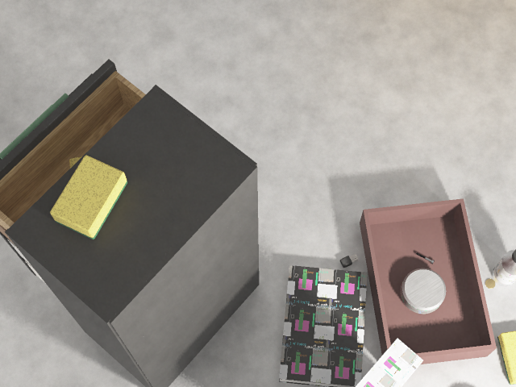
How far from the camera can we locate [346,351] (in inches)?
65.26

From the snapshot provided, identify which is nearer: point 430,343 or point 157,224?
point 157,224

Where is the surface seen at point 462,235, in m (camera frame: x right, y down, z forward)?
(0.406, 0.084, 1.739)

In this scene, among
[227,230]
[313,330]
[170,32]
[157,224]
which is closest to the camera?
[157,224]

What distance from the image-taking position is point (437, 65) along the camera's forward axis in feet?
6.334

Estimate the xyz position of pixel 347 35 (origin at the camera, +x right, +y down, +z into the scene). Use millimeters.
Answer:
(201, -355, 1962)

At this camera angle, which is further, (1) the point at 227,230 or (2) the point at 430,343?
(2) the point at 430,343

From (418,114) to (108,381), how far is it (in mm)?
851

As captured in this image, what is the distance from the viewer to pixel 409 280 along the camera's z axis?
1705 mm

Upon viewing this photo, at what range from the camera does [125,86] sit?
51.22 inches

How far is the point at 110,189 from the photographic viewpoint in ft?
3.820

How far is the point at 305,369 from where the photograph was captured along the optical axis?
1645mm

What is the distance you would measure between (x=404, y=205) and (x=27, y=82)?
860 millimetres

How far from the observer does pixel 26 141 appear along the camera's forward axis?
1.238 m

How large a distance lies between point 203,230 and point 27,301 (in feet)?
2.221

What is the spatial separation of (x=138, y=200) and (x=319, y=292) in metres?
0.610

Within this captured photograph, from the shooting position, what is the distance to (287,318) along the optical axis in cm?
168.2
